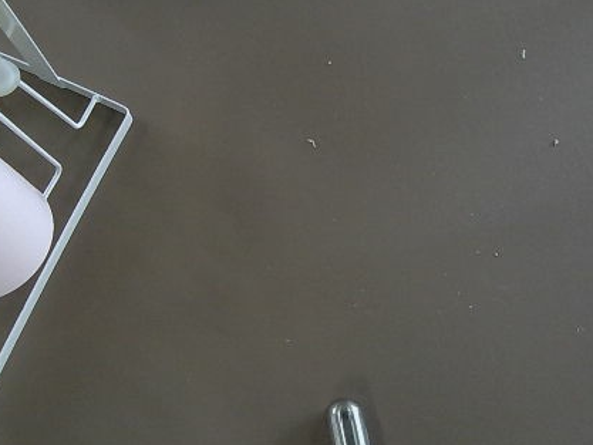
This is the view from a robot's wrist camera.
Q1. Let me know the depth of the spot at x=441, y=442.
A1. 17.3 in.

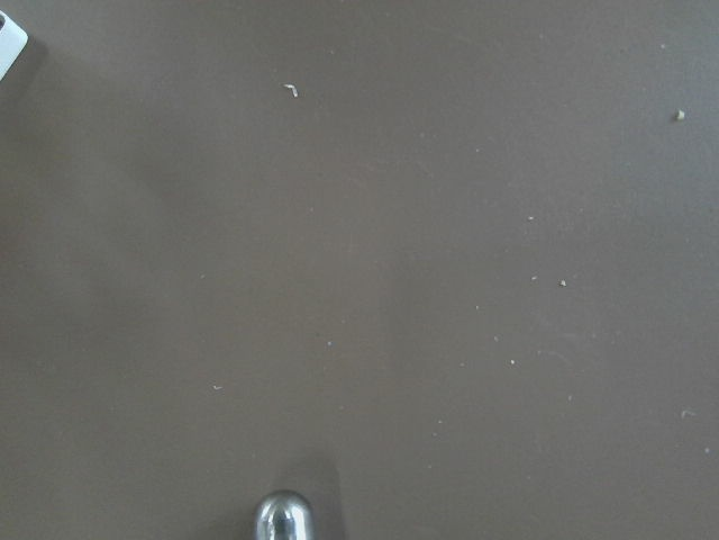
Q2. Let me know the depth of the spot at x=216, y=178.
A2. 9.4 in.

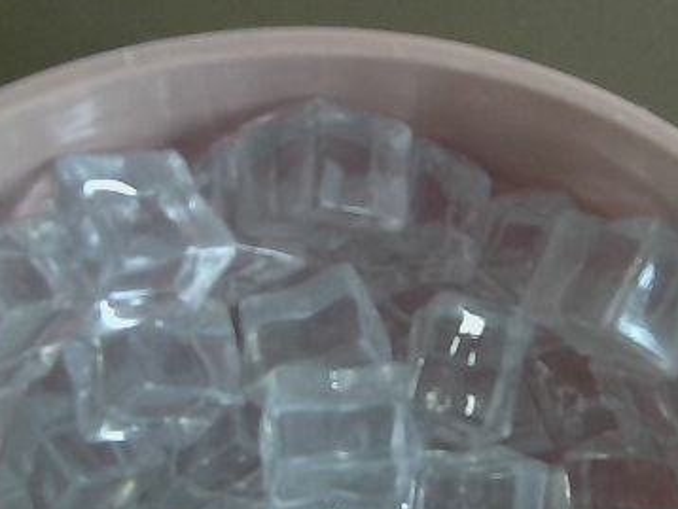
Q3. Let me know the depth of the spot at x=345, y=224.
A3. 5.9 in.

